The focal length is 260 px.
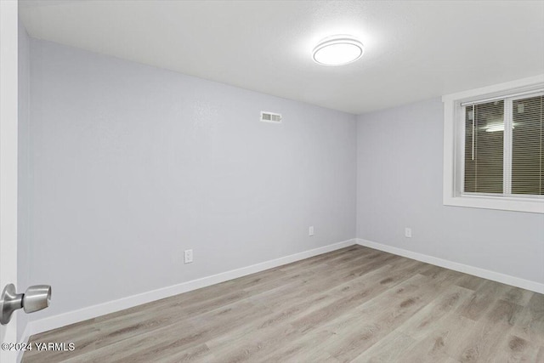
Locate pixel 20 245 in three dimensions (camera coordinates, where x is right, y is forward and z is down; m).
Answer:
(-1.66, 1.71, 0.42)

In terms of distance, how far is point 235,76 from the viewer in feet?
9.11

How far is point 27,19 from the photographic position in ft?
5.79

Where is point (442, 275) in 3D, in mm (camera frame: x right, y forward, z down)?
(2100, 3197, 1152)

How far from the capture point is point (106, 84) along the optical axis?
228 centimetres

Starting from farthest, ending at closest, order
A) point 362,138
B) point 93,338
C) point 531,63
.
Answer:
point 362,138 → point 531,63 → point 93,338

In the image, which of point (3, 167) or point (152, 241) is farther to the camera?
point (152, 241)

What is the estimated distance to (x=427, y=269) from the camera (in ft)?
11.1

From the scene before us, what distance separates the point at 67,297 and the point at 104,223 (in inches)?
24.9

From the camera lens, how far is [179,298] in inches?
102

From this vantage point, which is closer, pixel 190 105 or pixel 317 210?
pixel 190 105

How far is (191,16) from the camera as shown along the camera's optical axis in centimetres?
177

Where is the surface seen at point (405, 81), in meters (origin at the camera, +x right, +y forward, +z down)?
(1.49, 2.92, -1.13)

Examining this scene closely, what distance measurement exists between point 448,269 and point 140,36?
13.9 ft

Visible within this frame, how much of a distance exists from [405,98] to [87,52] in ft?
12.0

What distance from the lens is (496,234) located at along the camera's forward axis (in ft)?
10.00

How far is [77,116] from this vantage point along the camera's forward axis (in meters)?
2.15

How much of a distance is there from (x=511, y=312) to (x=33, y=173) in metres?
4.18

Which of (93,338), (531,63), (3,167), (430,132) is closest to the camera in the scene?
(3,167)

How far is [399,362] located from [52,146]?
118 inches

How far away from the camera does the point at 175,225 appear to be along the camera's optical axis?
2.66m

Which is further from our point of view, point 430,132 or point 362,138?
point 362,138

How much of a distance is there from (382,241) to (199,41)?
381cm
